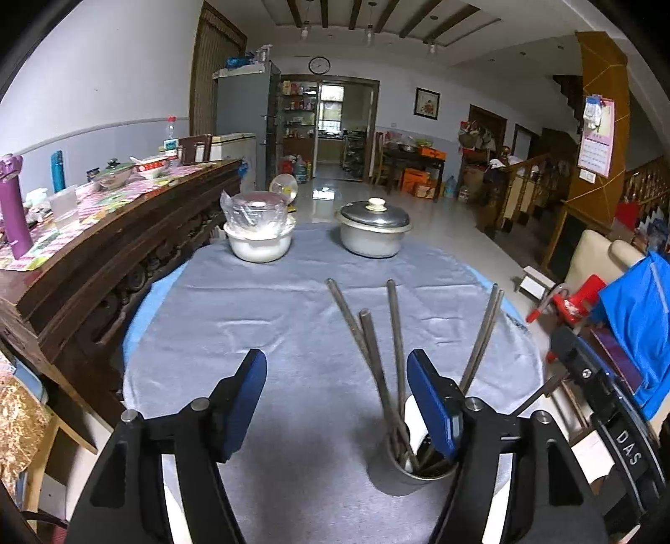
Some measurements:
toward the cup, the camera-relative depth direction for the white bowl at (250, 250): closer
Pushing the cup to the metal pot at (373, 229) moves it, in depth from the camera, farther
Carrying the white bowl at (250, 250) to the metal pot at (373, 229) means a horizontal move to the right in the frame.
direction to move the cup to reach the white bowl at (250, 250), left or right: left
Sliding the cup over to the white bowl at (250, 250) would move it in the image in this vertical direction: up.
